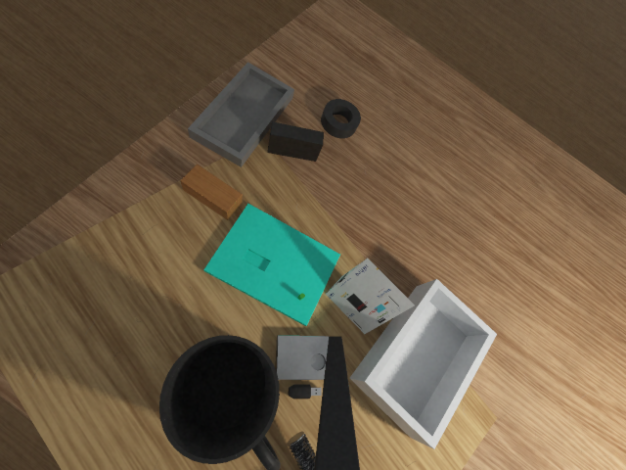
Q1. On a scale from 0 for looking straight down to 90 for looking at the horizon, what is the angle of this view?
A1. Roughly 24 degrees

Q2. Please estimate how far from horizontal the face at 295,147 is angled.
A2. Roughly 90 degrees

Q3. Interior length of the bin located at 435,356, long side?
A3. Roughly 0.134 m

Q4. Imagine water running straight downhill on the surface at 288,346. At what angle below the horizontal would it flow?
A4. Roughly 0 degrees

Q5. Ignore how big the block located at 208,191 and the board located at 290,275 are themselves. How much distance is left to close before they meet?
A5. Roughly 0.008 m

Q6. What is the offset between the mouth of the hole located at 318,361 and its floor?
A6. Roughly 0.007 m

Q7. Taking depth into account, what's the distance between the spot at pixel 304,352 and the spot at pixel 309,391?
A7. Roughly 0.040 m

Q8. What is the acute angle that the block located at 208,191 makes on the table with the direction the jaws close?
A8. Roughly 31 degrees

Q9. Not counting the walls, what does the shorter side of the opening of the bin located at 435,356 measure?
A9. Roughly 0.079 m

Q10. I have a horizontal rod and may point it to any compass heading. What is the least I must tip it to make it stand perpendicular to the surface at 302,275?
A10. Roughly 90 degrees

